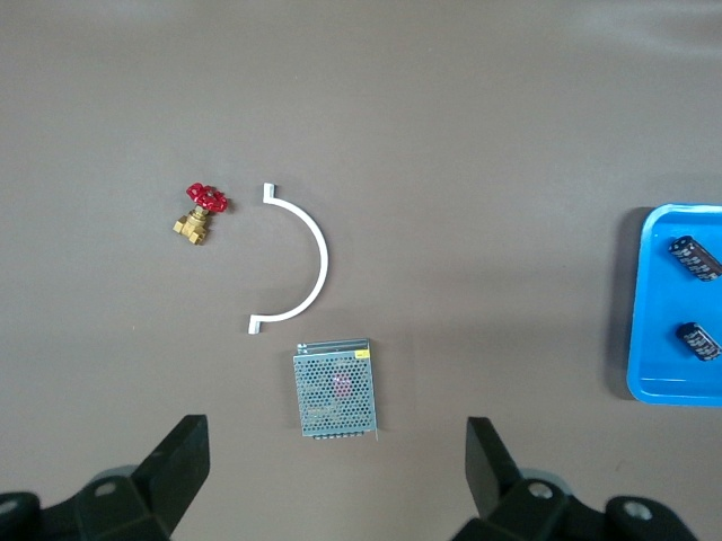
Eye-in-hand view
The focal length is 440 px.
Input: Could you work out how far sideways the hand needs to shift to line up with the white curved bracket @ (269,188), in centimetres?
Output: Approximately 11.3 cm left.
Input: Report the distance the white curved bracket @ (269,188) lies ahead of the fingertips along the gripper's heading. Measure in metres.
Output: The white curved bracket @ (269,188): 0.408 m.
